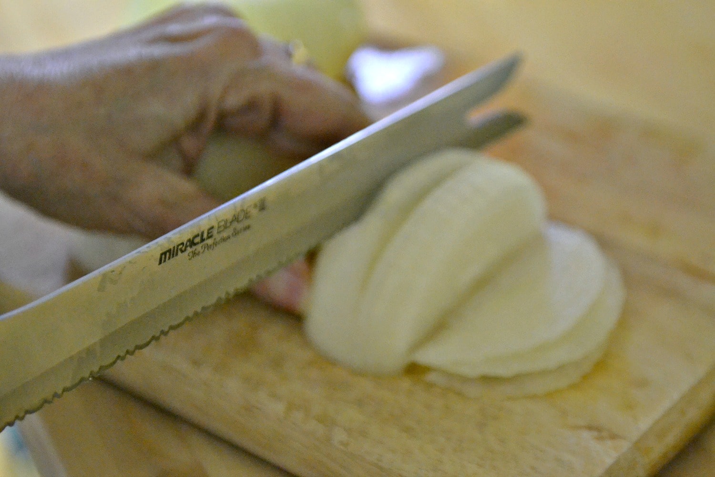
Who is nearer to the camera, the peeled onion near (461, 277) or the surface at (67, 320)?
the surface at (67, 320)
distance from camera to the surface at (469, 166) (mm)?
389 mm
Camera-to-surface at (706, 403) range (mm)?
355 mm
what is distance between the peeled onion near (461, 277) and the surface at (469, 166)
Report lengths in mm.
47 mm
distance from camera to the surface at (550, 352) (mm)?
356 mm
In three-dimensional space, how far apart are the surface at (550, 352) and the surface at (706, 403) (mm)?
57 mm
